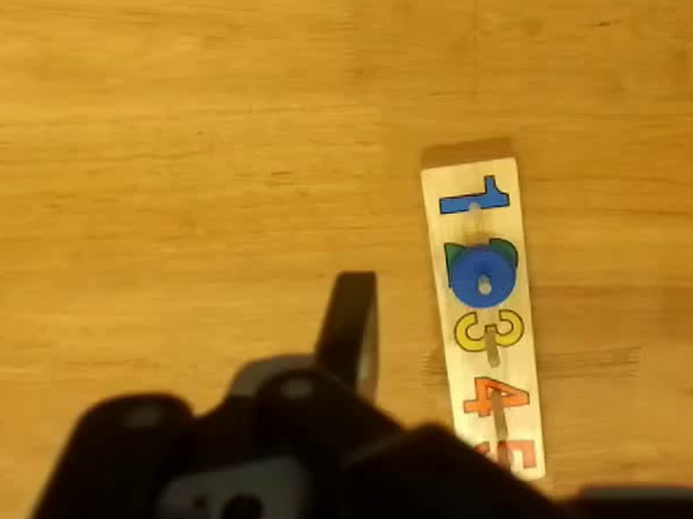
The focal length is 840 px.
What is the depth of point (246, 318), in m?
0.499
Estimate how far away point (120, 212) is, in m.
0.475
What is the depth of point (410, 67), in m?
0.457
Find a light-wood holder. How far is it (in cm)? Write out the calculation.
Pixel: (463, 365)
Edges: (441, 329), (533, 318)
Span in the image = √((533 − 441)² + (329 − 318)²) = 93 px
Physical span ≈ 5.5 cm
Depth = focal length × physical span / span in the image = 840 × 5.5 / 93 = 49.7 cm
